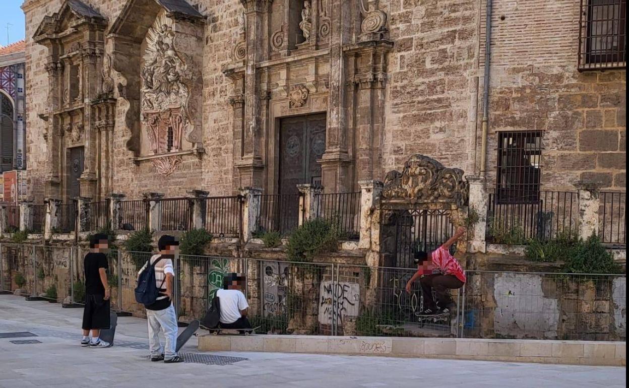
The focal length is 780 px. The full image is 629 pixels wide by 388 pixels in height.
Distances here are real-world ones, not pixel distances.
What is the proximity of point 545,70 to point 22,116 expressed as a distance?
3019cm

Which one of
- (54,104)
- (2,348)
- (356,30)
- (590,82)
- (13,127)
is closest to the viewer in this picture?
(2,348)

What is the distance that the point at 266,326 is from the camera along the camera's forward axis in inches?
544

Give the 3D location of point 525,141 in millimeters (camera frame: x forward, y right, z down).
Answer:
(14594, 3932, -979)

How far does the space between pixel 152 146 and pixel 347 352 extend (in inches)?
576

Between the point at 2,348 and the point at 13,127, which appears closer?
the point at 2,348

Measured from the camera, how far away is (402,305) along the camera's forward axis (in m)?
11.7

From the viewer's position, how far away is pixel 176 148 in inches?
877

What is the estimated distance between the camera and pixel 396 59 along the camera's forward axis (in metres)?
16.3

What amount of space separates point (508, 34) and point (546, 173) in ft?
8.77

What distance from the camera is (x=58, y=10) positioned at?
1079 inches

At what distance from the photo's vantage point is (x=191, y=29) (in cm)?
2133

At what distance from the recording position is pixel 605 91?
13.8 meters

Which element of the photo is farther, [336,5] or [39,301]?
[39,301]

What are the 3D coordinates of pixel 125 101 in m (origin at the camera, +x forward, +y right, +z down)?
(24.08, -5.81, -2.85)

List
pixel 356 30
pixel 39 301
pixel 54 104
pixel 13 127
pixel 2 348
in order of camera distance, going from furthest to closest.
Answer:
pixel 13 127 > pixel 54 104 > pixel 39 301 > pixel 356 30 > pixel 2 348

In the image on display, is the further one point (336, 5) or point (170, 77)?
point (170, 77)

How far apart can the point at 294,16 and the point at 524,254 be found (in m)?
9.59

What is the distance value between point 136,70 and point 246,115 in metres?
6.49

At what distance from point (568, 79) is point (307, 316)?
630 centimetres

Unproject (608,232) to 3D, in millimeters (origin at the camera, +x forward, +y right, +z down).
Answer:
(13312, 4980, 646)

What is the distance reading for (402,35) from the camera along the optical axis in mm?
16172

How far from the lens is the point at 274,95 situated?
19.0 meters
